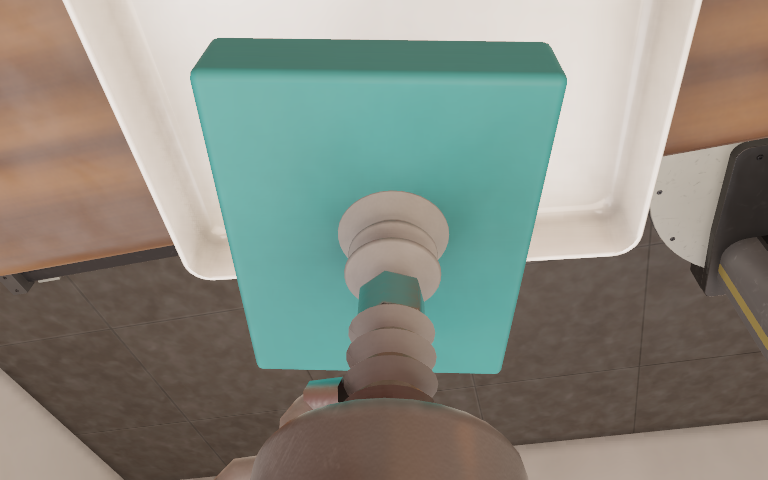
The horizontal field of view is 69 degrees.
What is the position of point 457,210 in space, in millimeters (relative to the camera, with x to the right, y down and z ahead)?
(16, -6, 121)

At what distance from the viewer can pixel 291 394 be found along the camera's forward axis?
165.1 centimetres

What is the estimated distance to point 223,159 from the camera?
11.4 cm

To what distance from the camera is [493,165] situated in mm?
113

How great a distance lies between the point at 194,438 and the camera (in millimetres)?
1824

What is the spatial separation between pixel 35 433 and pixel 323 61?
1981 mm

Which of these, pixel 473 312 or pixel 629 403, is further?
pixel 629 403

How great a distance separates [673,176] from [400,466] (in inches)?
35.01

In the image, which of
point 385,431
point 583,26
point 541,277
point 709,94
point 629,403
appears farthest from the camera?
point 629,403

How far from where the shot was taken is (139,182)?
28.6 cm

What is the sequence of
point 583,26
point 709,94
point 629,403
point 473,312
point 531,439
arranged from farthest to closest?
point 531,439 → point 629,403 → point 709,94 → point 583,26 → point 473,312

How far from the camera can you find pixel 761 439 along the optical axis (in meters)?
1.645

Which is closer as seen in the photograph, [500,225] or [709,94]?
[500,225]

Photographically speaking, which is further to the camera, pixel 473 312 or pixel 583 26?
pixel 583 26

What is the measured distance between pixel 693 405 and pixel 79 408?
72.91 inches

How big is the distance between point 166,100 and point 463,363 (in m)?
0.182

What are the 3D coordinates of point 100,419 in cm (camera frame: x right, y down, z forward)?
(-89.4, 56.6, 176.2)

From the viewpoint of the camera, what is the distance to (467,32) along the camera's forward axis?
22.9 cm

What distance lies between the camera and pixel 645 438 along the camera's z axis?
5.666 ft

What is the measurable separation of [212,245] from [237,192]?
0.619ft

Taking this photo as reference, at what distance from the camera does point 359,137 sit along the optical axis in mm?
109

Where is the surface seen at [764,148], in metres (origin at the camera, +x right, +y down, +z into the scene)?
(0.532, -0.128, 0.780)

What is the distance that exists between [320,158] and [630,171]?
0.640 feet
